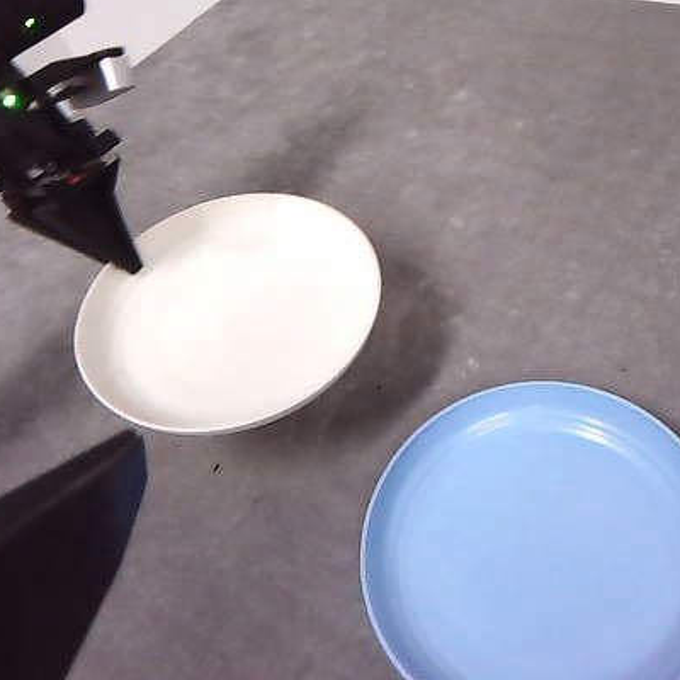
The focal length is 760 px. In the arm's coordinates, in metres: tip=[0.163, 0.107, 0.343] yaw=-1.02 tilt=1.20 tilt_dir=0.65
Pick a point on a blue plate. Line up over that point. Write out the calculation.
Blue plate: pixel (543, 543)
Going straight down, the gripper lands: below the image
Gap right in the image ≈ -0.008 m
Gap up in the image ≈ 0.143 m
Image right, in the arm's axes = (cos(yaw), sin(yaw)) = (cos(-1.02), sin(-1.02)) = (0.523, -0.852)
Image up, in the arm's axes = (-sin(yaw), cos(yaw)) = (0.852, 0.523)
Move = gap right × image right + gap up × image up = -0.008 × (0.523, -0.852) + 0.143 × (0.852, 0.523) = (0.118, 0.082) m
Goal = tip + move = (0.163, 0.107) + (0.118, 0.082) = (0.281, 0.189) m
Distance to move = √(0.118² + 0.082²) = 0.144 m
Lined up before the move (within 0.02 m)? 0.144 ≥ 0.02, so no
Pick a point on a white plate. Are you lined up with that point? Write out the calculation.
White plate: pixel (249, 310)
Going straight down, the gripper lands: below the image
Gap right in the image ≈ -0.175 m
Gap up in the image ≈ 0.277 m
Image right, in the arm's axes = (cos(yaw), sin(yaw)) = (cos(-1.02), sin(-1.02)) = (0.523, -0.852)
Image up, in the arm's axes = (-sin(yaw), cos(yaw)) = (0.852, 0.523)
Move = gap right × image right + gap up × image up = -0.175 × (0.523, -0.852) + 0.277 × (0.852, 0.523) = (0.144, 0.294) m
Goal = tip + move = (0.163, 0.107) + (0.144, 0.294) = (0.307, 0.401) m
Distance to move = √(0.144² + 0.294²) = 0.327 m
Lined up (within 0.02 m)? 0.327 ≥ 0.02, so no
